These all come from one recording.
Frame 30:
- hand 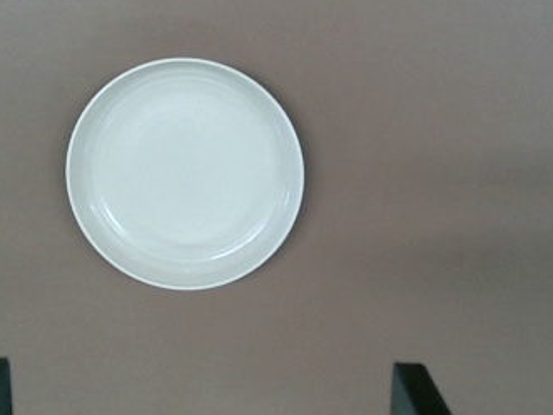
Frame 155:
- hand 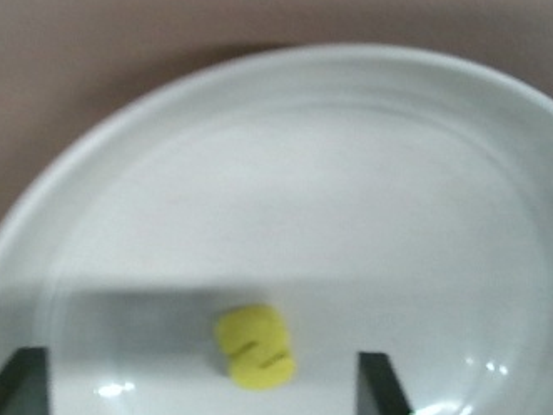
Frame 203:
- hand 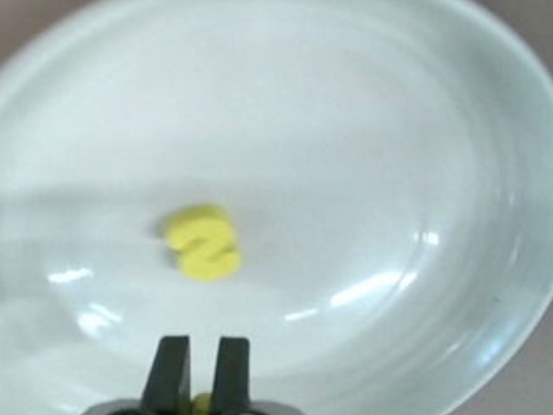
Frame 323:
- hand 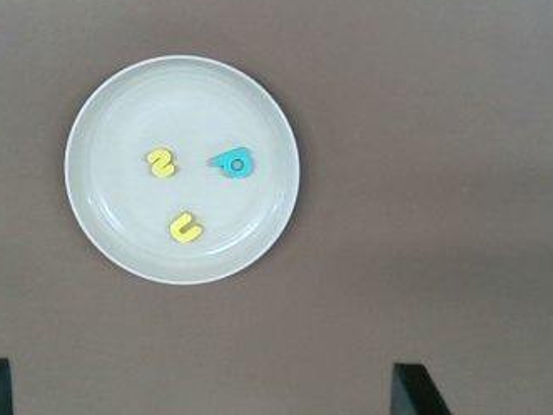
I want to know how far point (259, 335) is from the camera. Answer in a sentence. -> I'd estimate 0.611m.
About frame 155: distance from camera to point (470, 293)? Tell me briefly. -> Around 0.200m.
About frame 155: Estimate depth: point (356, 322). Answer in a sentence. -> The camera is 0.200m from point (356, 322).
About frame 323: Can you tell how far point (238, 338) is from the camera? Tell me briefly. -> Close to 0.612m.
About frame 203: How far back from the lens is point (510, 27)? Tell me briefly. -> 0.194m.
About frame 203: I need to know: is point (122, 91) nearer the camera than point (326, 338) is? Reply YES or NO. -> YES.
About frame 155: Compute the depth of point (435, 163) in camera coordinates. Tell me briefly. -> Maybe 0.180m.
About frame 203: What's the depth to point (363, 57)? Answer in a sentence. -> That's 0.181m.
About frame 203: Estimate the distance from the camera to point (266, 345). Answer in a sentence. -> I'd say 0.241m.
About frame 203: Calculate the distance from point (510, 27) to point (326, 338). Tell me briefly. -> Looks like 0.125m.
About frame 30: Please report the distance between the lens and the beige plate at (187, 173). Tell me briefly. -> Somewhere near 0.555m.
